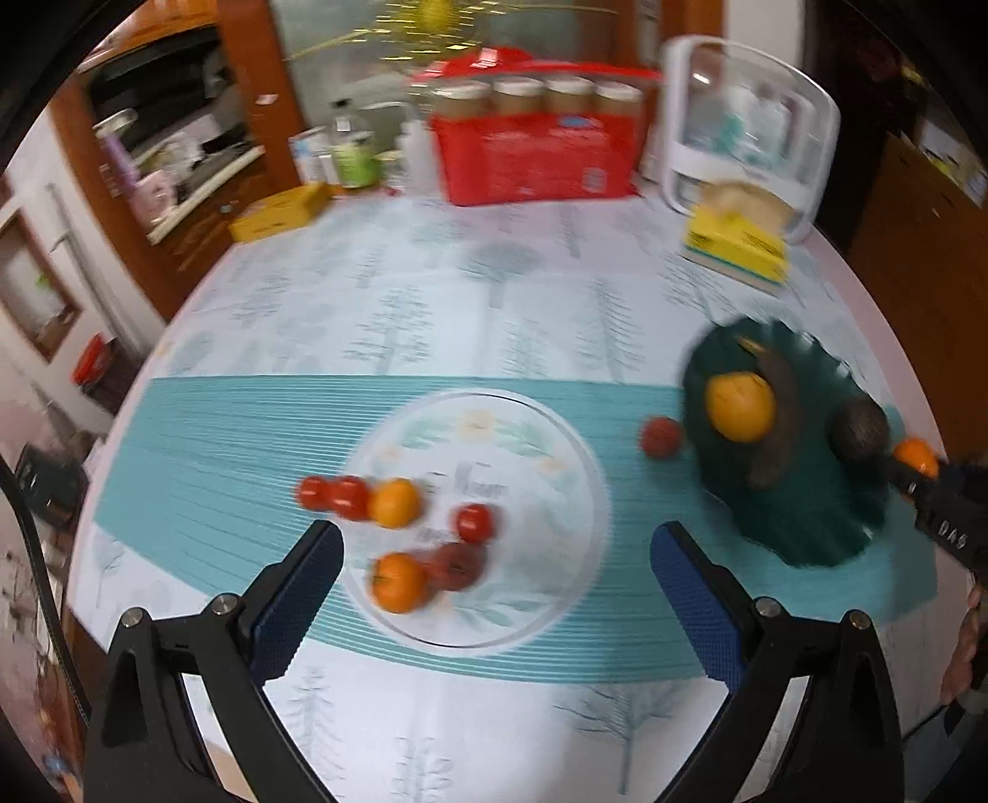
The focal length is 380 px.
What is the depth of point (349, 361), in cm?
34.6
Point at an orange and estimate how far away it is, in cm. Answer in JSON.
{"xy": [739, 399], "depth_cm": 22.7}
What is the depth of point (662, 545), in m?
0.102
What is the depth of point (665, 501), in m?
0.245
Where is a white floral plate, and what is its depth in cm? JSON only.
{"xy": [499, 449], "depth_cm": 28.1}
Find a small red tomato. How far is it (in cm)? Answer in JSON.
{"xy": [475, 519], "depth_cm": 23.3}
